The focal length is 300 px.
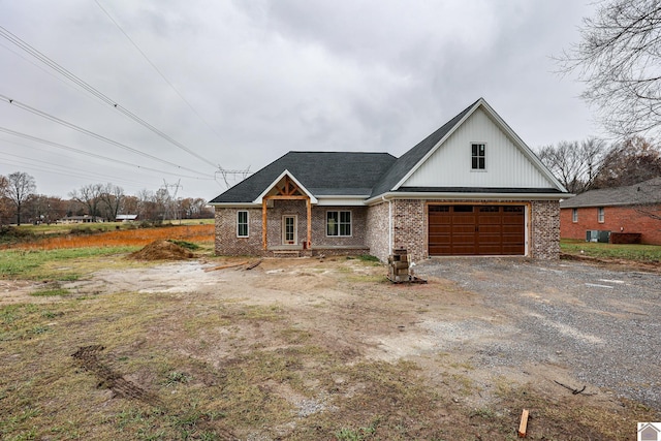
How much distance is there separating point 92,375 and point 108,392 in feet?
2.19

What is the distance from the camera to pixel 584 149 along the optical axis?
4656 cm

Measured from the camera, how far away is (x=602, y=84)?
9.16 meters

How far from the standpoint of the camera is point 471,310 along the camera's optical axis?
6.88 meters

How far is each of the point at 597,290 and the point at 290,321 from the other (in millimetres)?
8731

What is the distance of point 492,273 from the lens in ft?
36.2

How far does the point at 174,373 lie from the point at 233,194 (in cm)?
1533

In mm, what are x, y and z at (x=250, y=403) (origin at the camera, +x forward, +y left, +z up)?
(3258, 871, -1990)

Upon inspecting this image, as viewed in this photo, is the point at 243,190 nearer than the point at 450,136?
No

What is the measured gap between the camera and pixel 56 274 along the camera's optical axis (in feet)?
40.5

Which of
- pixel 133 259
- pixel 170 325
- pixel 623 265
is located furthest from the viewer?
pixel 133 259

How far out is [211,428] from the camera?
2.86 meters

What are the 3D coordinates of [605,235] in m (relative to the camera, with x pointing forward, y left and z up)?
(24.06, -22.13, -1.25)

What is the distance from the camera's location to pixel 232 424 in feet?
9.51

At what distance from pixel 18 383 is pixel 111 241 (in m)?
29.9

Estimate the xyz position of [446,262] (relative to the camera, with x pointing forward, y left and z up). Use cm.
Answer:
(1276, -495, -181)

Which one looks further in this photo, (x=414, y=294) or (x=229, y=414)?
(x=414, y=294)

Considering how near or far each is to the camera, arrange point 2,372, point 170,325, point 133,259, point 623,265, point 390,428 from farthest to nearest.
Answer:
point 133,259
point 623,265
point 170,325
point 2,372
point 390,428

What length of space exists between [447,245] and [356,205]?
5.74 metres

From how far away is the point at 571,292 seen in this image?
27.3 feet

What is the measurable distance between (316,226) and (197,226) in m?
39.5

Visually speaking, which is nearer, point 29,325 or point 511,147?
point 29,325

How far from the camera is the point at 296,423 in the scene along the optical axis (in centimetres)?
290
